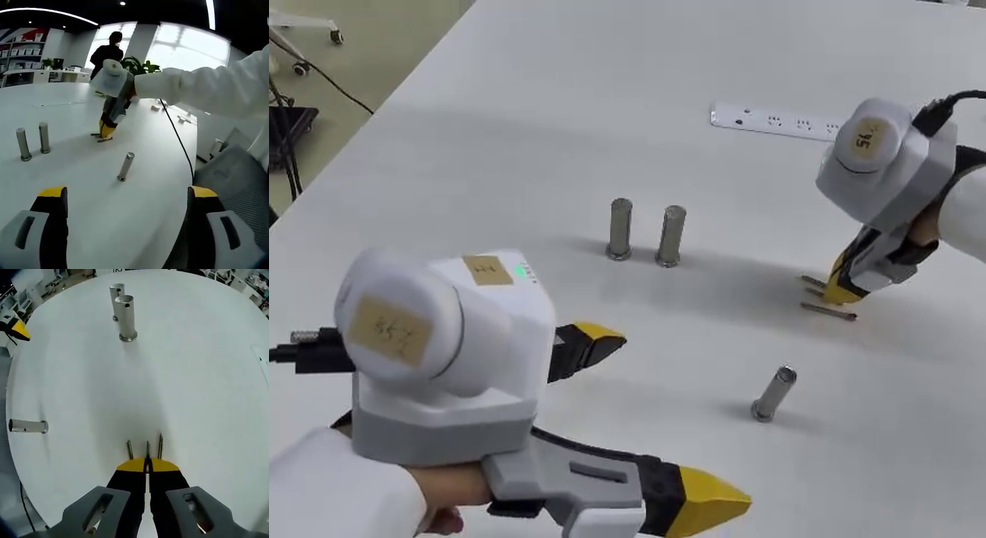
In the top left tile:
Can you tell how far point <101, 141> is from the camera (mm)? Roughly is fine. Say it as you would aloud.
Three hundred nine millimetres.
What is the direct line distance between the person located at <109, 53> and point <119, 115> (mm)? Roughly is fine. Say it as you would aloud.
One thousand four hundred sixty-nine millimetres.
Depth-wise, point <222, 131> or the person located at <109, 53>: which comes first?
The person located at <109, 53>.
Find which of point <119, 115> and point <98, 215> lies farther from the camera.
Point <119, 115>.
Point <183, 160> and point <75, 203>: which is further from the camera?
Point <183, 160>.
